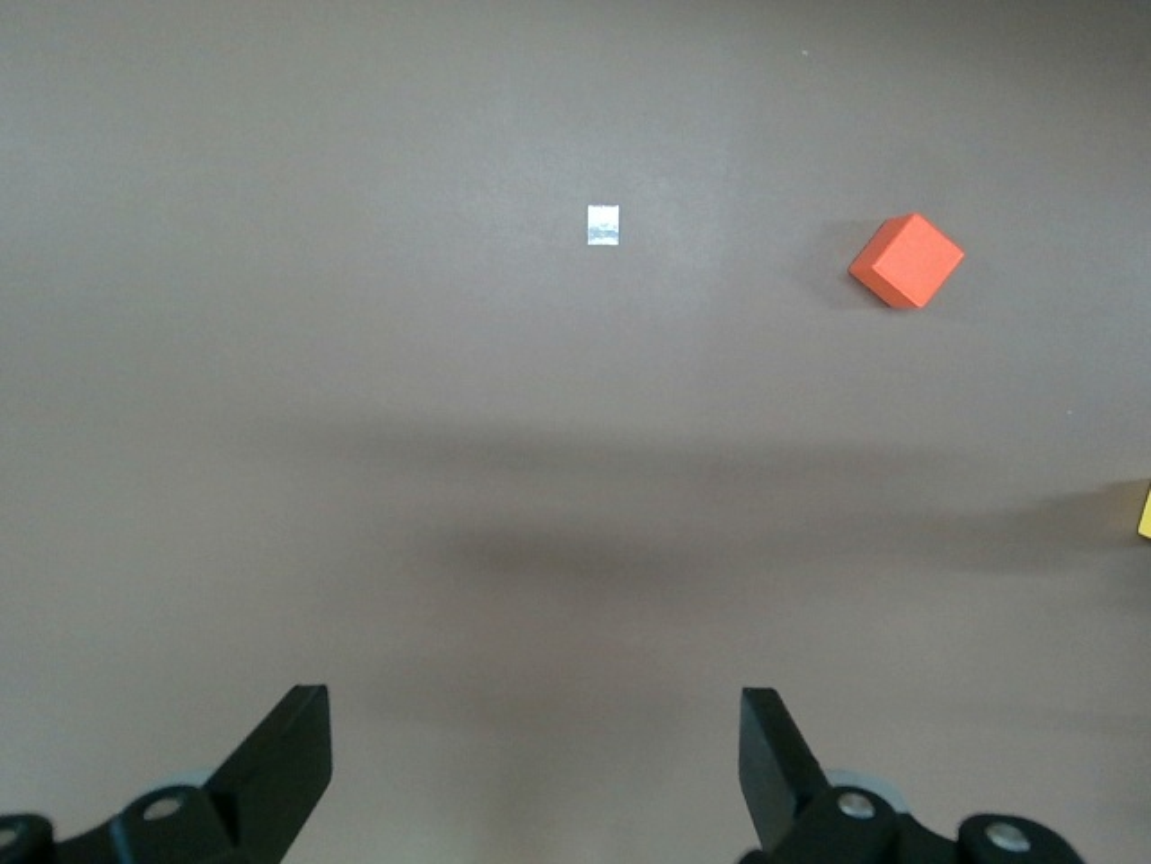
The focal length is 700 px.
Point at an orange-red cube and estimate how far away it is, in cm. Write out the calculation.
Position in the image: (909, 260)
Opposite edges: (875, 236), (939, 287)
Apparent span = √((939 - 875)² + (287 - 236)²) = 82 px
Physical span ≈ 5.9 cm
Distance from the camera = focal length · physical span / apparent span = 700 · 5.9 / 82 = 50.4 cm
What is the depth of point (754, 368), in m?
0.562
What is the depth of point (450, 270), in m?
0.547
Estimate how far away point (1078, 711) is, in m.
0.619
